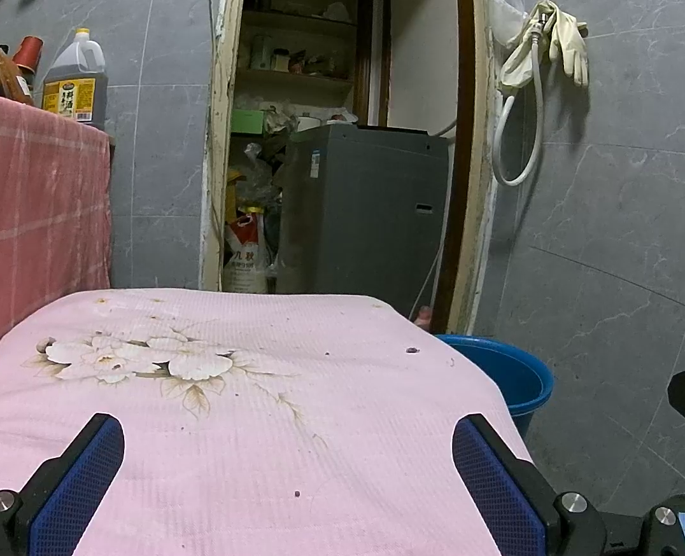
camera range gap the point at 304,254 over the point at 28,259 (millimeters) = 1085
